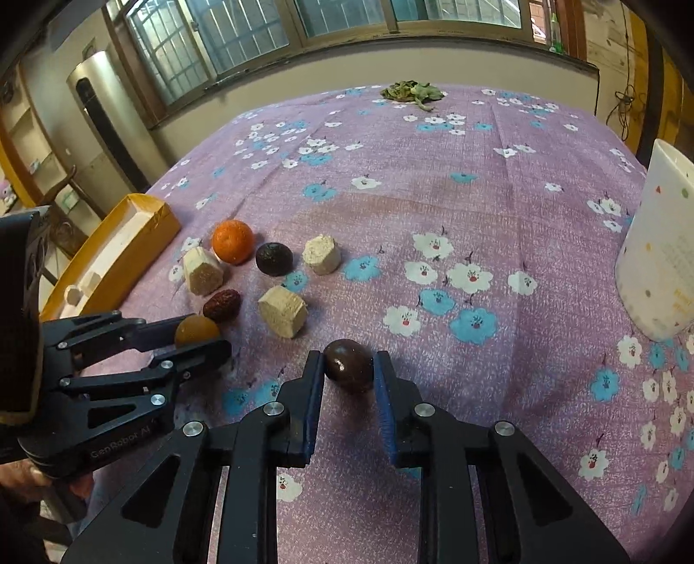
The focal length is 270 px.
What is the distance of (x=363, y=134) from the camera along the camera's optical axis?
30.0 cm

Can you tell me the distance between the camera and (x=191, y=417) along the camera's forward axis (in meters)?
0.135

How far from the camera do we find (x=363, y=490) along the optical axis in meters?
0.096

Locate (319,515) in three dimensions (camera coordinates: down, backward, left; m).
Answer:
(0.107, -0.092, 0.012)

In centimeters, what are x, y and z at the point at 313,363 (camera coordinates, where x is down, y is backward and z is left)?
(3.1, -10.8, 1.3)

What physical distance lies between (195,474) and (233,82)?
5.373ft

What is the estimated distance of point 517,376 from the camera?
10.7cm

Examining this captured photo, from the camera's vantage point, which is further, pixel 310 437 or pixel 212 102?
pixel 212 102

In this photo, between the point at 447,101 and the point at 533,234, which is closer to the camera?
the point at 533,234

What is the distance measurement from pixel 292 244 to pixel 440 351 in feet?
0.429

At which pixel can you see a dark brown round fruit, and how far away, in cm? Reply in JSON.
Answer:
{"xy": [349, 365], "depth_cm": 11.4}

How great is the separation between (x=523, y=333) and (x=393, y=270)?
87mm

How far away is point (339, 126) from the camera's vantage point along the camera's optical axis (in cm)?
33.6

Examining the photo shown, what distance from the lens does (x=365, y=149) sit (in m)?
0.270

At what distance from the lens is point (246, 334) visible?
15.9 cm

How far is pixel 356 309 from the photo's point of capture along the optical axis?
6.05 inches

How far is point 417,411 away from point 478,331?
0.074m

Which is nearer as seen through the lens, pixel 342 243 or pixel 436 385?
pixel 436 385
